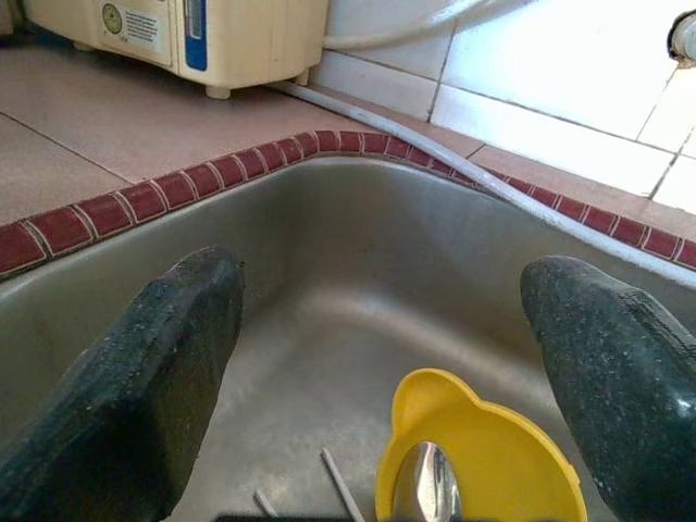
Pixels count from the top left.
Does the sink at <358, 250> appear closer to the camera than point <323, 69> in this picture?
Yes
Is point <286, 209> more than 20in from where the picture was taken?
No
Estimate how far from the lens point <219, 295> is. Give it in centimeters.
8.0
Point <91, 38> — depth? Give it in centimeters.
32.4
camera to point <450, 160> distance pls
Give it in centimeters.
31.4
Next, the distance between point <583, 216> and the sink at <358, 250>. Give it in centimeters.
16.5
